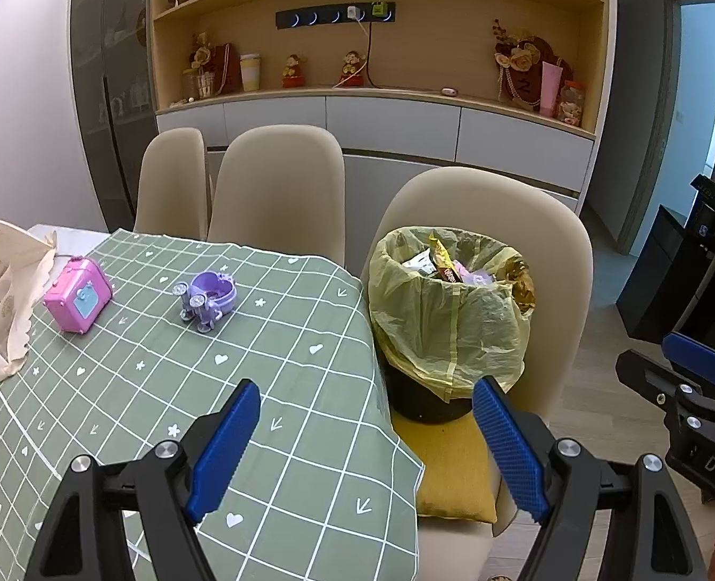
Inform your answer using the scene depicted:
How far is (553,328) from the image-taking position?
463 millimetres

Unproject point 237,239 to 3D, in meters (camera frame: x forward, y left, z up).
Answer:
(0.928, 0.362, 0.154)

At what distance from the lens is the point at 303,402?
11.64 inches

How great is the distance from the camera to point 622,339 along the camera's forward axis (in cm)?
134.0

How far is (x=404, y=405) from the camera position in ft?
1.628

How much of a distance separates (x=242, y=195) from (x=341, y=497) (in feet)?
2.738

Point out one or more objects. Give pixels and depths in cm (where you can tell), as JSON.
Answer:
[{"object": "yellow liner", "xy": [448, 323], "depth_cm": 37.7}, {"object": "beige chair", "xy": [543, 227], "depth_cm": 45.4}, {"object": "green checked cloth", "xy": [155, 387], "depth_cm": 29.6}, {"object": "pink toy case", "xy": [78, 293]}, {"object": "purple toy", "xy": [208, 296]}]

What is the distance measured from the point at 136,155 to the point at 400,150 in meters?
1.309

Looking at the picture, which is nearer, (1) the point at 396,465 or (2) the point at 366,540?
(2) the point at 366,540

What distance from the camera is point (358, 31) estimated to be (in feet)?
3.078

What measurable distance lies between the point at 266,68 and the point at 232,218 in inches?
30.47

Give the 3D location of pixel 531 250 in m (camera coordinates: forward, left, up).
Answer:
(0.469, -0.279, 0.065)

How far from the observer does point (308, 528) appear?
0.665ft

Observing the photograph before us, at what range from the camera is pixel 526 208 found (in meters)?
0.468

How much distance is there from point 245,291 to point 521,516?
104.9 cm

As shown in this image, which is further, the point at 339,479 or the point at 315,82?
the point at 315,82

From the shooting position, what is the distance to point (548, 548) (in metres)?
0.037

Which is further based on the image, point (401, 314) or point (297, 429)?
point (401, 314)
